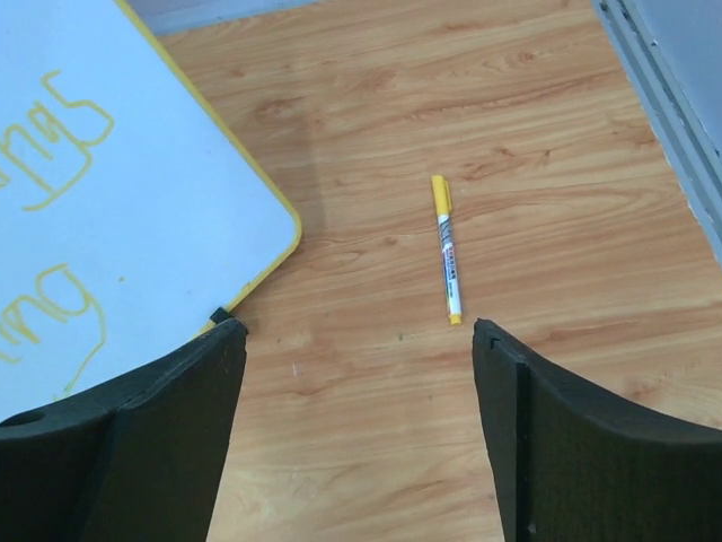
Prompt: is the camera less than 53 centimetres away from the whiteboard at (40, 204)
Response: Yes.

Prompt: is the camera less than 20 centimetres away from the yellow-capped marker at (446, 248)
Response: No.

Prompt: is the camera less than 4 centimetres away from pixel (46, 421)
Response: No.

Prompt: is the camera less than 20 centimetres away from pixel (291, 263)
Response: No.

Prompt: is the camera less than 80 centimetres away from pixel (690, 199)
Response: Yes.

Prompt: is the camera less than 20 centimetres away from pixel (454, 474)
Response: No.

